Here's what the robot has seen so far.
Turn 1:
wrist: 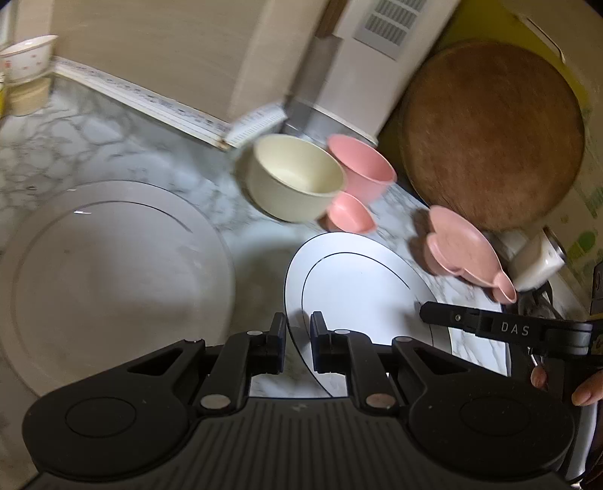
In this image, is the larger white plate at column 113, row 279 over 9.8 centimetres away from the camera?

yes

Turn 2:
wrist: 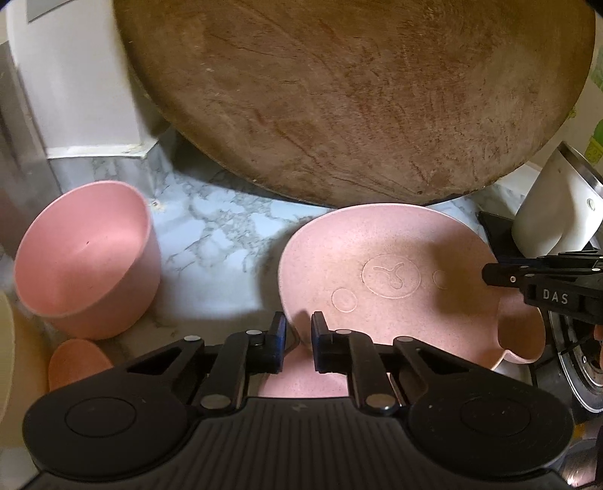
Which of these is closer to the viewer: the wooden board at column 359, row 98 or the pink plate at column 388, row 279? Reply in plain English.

The wooden board.

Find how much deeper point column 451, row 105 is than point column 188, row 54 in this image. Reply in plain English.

Looks like 3.4 centimetres.

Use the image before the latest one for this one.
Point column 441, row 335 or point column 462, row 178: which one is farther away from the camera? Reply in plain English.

Point column 462, row 178.

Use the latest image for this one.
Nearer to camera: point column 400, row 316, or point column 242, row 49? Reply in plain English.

Point column 242, row 49 is nearer.

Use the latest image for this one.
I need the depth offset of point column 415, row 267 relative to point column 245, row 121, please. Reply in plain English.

Looks like 3.6 centimetres.

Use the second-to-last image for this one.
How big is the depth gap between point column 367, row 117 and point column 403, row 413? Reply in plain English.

By about 37.7 centimetres.

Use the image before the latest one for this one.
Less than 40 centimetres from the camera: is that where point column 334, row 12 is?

yes

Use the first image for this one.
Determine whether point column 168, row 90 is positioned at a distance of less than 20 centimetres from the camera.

no

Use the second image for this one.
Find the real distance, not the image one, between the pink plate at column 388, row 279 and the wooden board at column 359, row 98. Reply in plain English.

About 13.5 centimetres apart.

